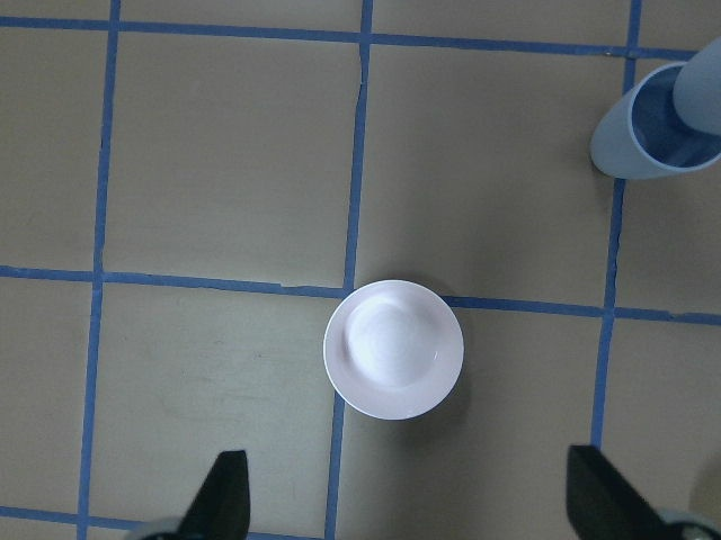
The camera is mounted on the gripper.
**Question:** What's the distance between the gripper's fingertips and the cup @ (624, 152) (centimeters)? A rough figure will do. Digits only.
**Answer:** 34

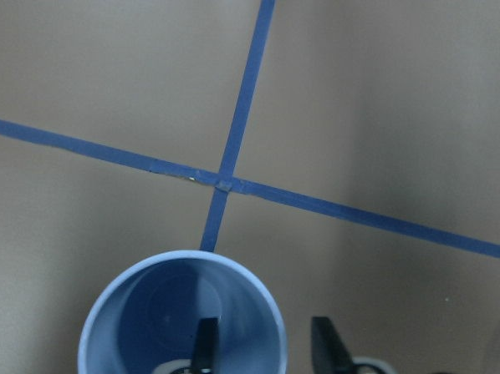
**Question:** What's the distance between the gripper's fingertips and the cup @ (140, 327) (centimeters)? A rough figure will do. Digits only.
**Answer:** 10

